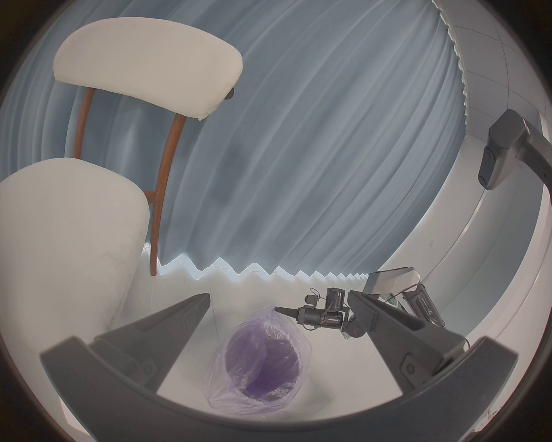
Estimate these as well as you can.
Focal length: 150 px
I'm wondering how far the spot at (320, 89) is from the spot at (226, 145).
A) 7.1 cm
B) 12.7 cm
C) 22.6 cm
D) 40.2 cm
D)
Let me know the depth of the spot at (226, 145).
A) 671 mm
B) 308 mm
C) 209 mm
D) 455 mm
D)
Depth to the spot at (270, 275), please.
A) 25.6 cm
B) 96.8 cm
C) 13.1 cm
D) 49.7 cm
B)
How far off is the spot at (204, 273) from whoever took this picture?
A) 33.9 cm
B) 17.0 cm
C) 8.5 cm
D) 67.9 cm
D)
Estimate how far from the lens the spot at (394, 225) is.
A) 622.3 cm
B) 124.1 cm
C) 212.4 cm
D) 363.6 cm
B)
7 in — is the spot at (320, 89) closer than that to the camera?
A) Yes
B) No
B)
